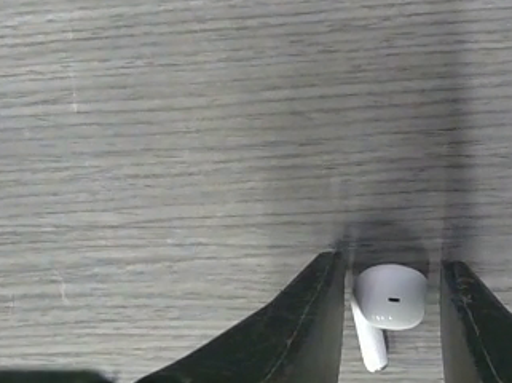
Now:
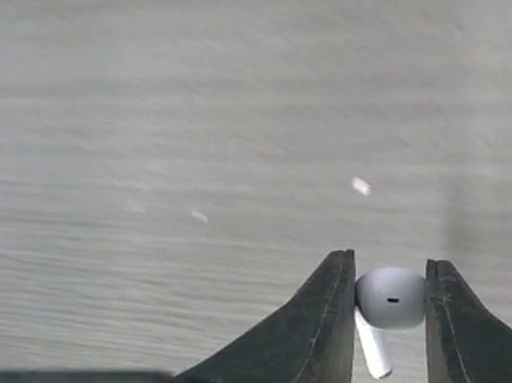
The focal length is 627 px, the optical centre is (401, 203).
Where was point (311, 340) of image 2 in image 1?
on the gripper
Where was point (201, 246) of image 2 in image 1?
out of view
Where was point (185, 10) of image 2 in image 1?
out of view
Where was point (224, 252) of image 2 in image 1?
out of view
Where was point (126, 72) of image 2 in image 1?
out of view
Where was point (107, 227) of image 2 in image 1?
out of view
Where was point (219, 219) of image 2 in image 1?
out of view
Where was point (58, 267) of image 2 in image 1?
out of view
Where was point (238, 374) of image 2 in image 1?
on the gripper
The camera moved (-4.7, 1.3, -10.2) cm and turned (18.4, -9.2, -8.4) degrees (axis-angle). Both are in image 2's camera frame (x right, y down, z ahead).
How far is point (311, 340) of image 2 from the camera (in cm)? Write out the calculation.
Same point in image 1: it moves with the camera, so can't triangulate
Depth by eye ≈ 9.3 cm
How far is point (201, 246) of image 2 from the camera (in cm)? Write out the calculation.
Same point in image 1: out of view, so can't triangulate
Depth by eye ≈ 28.1 cm
